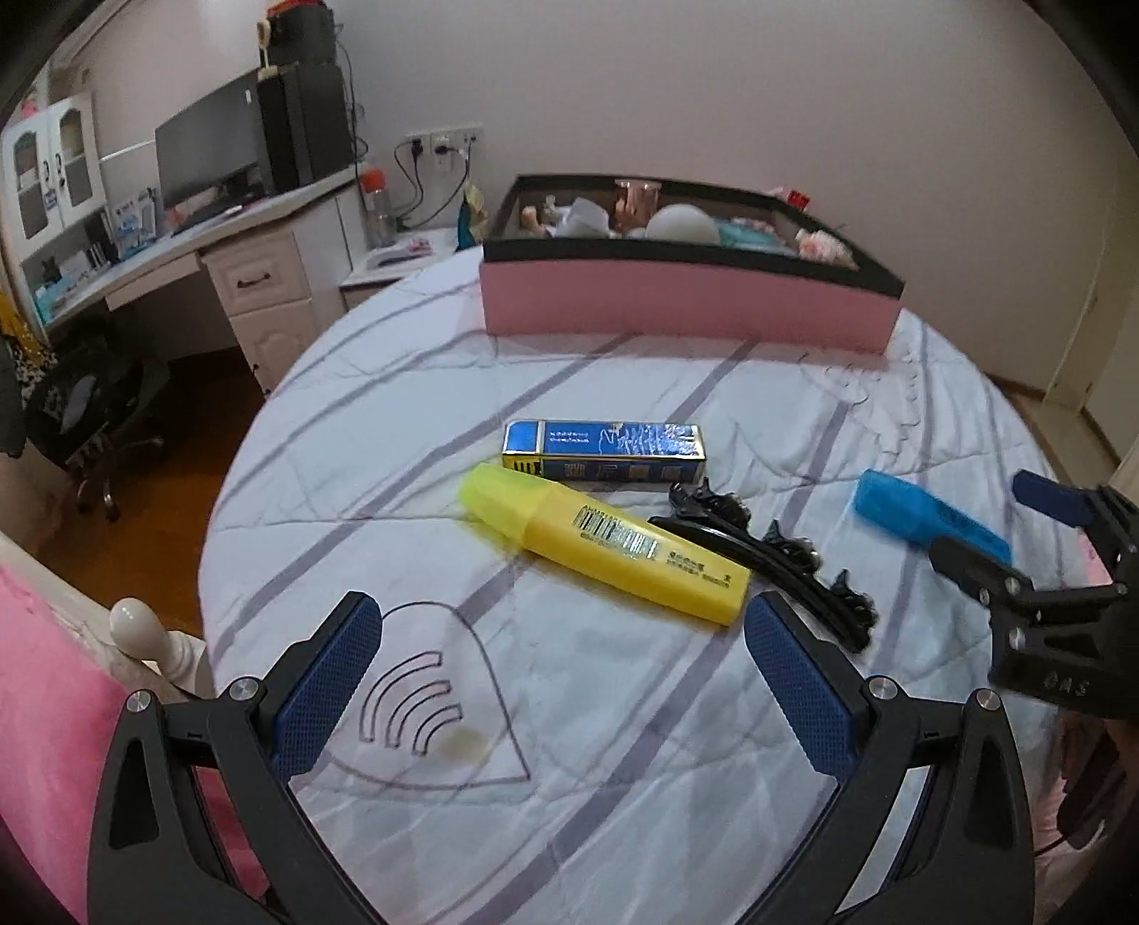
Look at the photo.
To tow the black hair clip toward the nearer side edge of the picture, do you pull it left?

no

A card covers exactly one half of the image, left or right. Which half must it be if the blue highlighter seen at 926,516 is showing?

left

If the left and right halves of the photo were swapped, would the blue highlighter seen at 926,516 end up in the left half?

yes

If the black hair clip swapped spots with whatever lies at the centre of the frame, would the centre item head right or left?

right

